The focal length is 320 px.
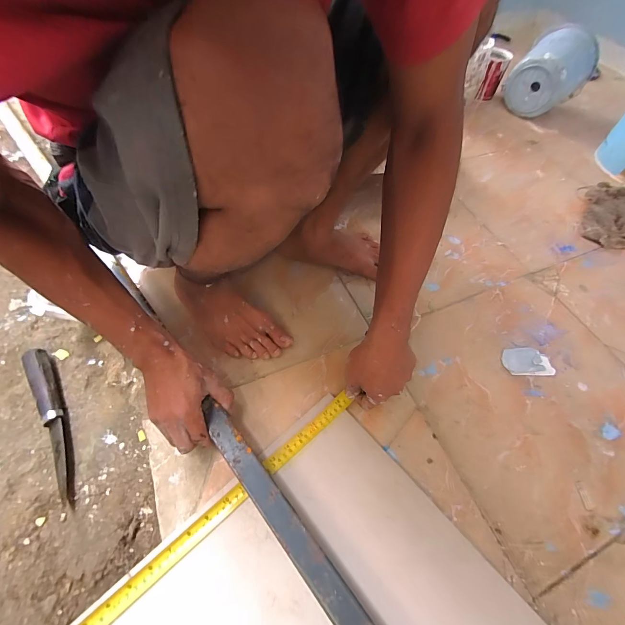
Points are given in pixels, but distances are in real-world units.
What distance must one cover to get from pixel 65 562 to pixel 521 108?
160.1 centimetres

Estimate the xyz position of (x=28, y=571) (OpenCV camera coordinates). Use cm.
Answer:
(-34.3, 31.3, 38.6)

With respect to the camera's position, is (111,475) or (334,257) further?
(334,257)

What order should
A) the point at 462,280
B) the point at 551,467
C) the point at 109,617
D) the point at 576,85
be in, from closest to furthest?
the point at 109,617 → the point at 551,467 → the point at 462,280 → the point at 576,85

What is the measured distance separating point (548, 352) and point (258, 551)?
590 millimetres

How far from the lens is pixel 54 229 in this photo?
36.5cm

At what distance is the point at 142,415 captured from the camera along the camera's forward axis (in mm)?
483

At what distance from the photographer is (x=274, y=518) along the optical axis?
1.225ft

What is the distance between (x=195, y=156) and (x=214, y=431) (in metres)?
0.34

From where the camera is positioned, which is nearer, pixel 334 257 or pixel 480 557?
pixel 480 557

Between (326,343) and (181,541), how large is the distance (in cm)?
34.6

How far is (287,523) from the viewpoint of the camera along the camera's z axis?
1.219ft

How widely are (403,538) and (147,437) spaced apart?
0.38 m

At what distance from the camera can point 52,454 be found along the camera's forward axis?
1.469 ft

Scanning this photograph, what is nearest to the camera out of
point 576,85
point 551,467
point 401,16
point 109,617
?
point 401,16

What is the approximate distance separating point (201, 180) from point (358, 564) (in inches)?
18.18

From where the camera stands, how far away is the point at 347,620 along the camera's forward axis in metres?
0.33

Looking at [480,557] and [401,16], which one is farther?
[480,557]

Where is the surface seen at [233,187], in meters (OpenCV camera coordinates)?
(-0.051, -0.081, 0.206)

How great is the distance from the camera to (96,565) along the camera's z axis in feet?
1.29

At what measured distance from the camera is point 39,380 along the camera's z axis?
482mm

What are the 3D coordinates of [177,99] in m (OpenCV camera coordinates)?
(-0.076, -0.120, 0.181)

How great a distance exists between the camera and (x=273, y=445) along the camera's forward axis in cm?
46.7
